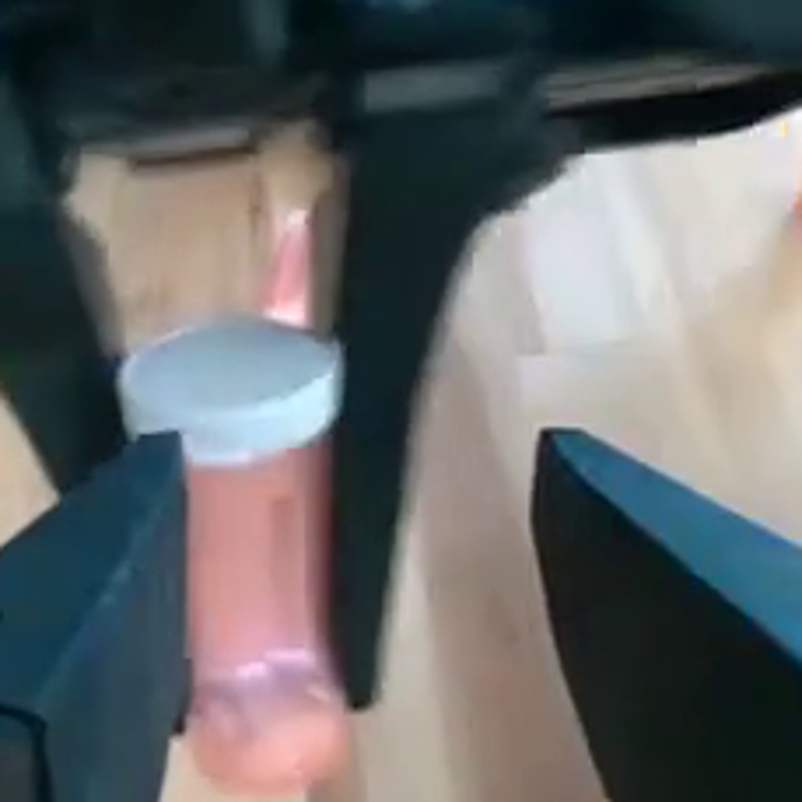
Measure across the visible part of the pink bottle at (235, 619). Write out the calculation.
Real size ≈ 5.9 cm
Edges: (227, 320), (241, 789)
Size in pixels = √((241 - 227)² + (789 - 320)²) = 469 px
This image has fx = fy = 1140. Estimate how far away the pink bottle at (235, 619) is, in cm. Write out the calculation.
Distance = focal length · real size / size in pixels = 1140 · 5.9 / 469 = 14.3 cm
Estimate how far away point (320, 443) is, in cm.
14.0
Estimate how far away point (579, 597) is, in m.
0.093
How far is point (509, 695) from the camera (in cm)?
34.9
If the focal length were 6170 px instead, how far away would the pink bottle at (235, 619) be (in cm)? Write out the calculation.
Distance = focal length · real size / size in pixels = 6170 · 5.9 / 469 = 77.6 cm
